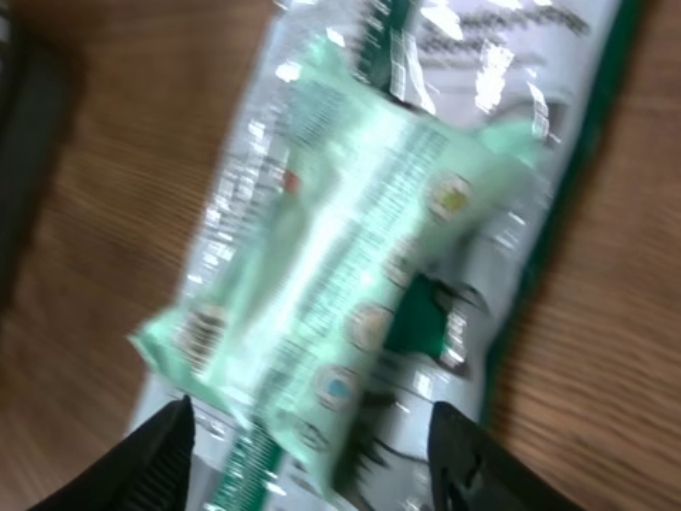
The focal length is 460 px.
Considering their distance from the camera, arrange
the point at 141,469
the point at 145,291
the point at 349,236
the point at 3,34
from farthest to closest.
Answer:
the point at 3,34, the point at 145,291, the point at 349,236, the point at 141,469

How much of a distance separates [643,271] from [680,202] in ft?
0.068

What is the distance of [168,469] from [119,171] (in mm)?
215

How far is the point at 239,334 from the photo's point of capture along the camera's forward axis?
130 mm

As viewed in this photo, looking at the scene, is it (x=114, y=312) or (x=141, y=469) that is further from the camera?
(x=114, y=312)

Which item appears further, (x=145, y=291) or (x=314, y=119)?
(x=145, y=291)

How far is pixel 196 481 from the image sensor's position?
162mm

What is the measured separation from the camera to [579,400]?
0.128 meters

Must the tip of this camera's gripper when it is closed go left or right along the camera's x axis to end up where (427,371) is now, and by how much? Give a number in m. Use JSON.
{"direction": "right", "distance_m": 0.031}

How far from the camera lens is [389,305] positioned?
0.377ft

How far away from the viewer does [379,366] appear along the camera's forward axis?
14.2 cm

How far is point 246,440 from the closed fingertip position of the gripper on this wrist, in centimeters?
7.6

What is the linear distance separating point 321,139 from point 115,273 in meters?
0.159

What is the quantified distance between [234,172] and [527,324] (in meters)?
0.121

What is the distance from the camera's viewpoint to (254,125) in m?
0.186

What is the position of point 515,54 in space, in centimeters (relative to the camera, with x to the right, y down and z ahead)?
(5.2, -6.0, 14.1)

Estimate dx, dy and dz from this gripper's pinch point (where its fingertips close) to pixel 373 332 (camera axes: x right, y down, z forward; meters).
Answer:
(0.015, -0.015, 0.021)

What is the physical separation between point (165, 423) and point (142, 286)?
0.520 feet

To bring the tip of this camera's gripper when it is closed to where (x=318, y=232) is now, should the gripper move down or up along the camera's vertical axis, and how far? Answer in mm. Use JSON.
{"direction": "up", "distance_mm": 41}

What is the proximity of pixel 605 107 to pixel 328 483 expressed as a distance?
0.136 metres

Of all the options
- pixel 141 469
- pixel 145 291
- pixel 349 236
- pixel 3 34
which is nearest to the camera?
pixel 141 469

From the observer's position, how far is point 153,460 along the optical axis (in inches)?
2.75

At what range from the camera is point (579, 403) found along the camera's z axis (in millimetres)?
127

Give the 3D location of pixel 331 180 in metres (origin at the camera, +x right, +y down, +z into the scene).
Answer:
(-0.003, -0.020, 0.125)

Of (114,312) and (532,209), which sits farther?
(114,312)

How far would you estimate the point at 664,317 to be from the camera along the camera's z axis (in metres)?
0.123

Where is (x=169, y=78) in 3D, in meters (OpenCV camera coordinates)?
(-0.094, -0.097, 0.246)
